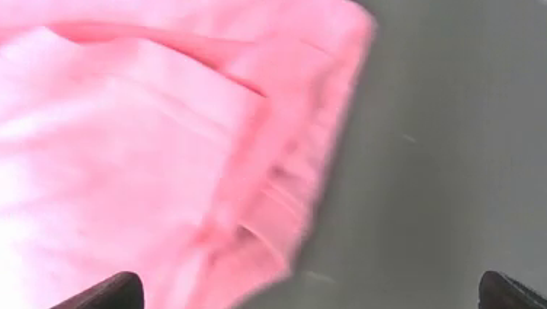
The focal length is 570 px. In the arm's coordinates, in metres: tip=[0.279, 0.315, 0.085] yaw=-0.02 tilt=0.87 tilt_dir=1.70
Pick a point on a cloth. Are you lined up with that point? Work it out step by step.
Cloth: pixel (86, 110)
Going straight down, the gripper lands at: (343, 256)
Error right in the image ≈ -0.097 m
Error up in the image ≈ 0.055 m
Image right, in the arm's axes = (cos(yaw), sin(yaw)) = (cos(-0.02), sin(-0.02)) = (1.000, -0.020)
Image up, in the arm's axes = (-sin(yaw), cos(yaw)) = (0.020, 1.000)
Move = error right × image right + error up × image up = -0.097 × (1.000, -0.020) + 0.055 × (0.020, 1.000) = (-0.096, 0.057) m
Target = tip + move = (0.279, 0.315) + (-0.096, 0.057) = (0.183, 0.372) m
Length of the move = √((-0.096)² + 0.057²) = 0.112 m
Lined up (within 0.02 m)? 0.112 ≥ 0.02, so no
